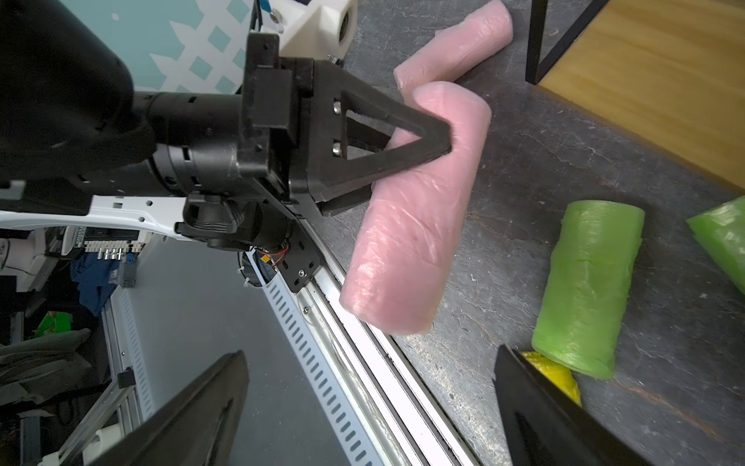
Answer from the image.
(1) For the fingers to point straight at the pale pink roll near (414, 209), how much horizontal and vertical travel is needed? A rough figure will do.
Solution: right: 25 millimetres; up: 31 millimetres
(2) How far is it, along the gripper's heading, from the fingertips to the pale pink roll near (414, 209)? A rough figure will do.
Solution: 70 millimetres
